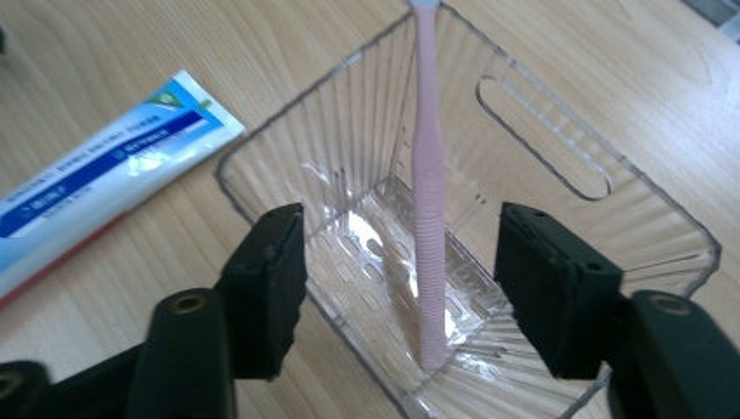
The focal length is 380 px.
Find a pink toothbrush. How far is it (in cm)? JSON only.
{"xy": [428, 219], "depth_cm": 14.2}
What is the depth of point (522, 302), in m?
0.089
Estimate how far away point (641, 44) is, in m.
0.270
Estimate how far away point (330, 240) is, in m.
0.211
